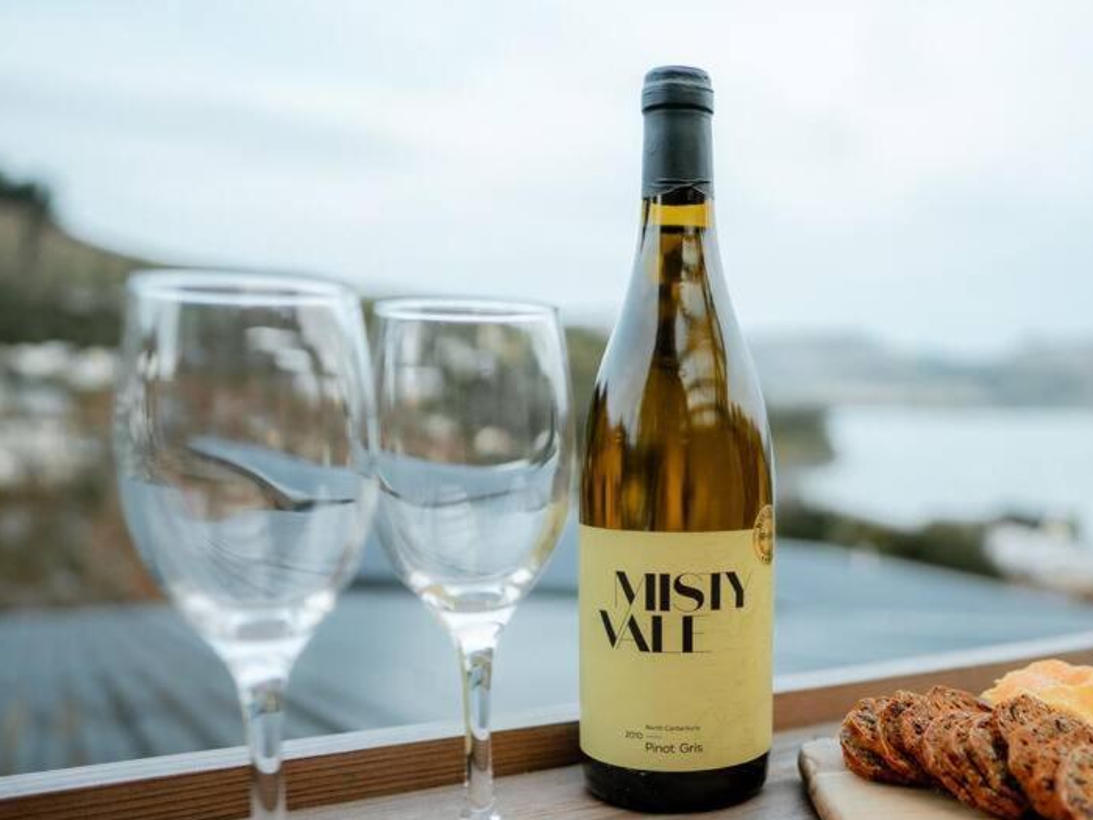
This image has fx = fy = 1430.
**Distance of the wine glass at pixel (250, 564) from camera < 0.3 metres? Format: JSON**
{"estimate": false}

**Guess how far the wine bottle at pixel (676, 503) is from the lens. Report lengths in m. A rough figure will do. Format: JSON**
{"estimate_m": 0.63}

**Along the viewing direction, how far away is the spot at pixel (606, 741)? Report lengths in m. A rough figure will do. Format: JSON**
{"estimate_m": 0.59}

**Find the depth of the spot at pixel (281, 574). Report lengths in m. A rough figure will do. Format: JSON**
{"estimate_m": 0.42}

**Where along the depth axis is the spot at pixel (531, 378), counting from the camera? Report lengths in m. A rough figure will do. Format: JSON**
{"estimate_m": 0.49}

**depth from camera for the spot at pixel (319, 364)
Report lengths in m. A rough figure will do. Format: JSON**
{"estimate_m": 0.41}

